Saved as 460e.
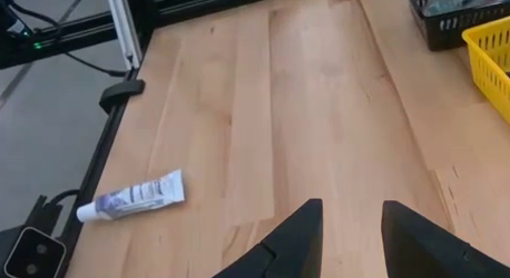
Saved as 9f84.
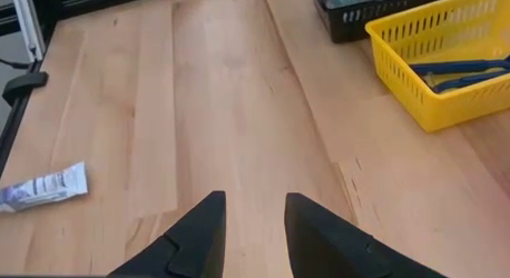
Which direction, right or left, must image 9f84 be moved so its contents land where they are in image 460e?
Right

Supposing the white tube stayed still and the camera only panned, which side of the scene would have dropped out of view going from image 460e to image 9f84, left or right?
Left

